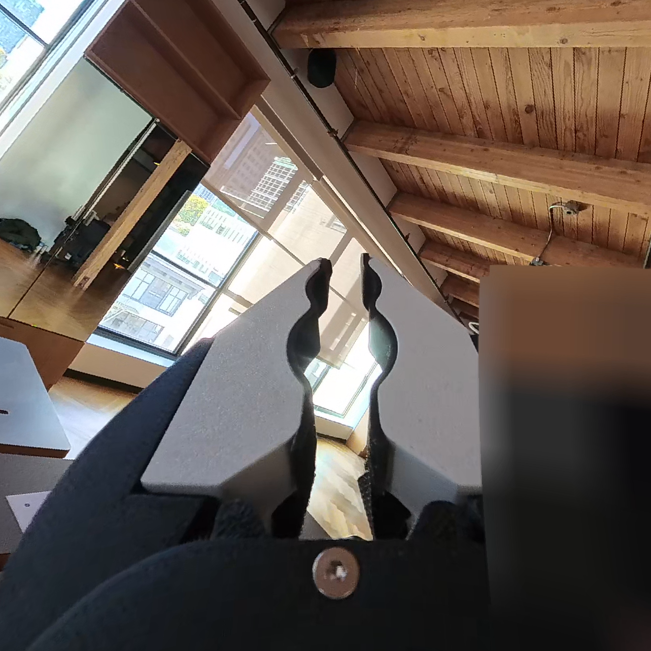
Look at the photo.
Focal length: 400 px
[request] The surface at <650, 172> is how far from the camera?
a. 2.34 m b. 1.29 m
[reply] a. 2.34 m
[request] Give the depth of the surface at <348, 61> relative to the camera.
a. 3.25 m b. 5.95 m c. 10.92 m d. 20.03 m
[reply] a. 3.25 m
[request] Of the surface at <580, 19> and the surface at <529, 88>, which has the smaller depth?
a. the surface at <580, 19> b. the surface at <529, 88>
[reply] a. the surface at <580, 19>
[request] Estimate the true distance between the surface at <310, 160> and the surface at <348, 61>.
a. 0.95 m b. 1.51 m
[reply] a. 0.95 m
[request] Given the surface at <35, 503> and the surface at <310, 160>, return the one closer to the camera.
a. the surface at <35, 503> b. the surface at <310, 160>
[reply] a. the surface at <35, 503>
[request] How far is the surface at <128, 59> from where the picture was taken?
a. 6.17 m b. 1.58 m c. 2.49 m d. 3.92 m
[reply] c. 2.49 m
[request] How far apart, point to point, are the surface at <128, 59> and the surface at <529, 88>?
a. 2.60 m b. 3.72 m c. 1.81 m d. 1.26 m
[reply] a. 2.60 m
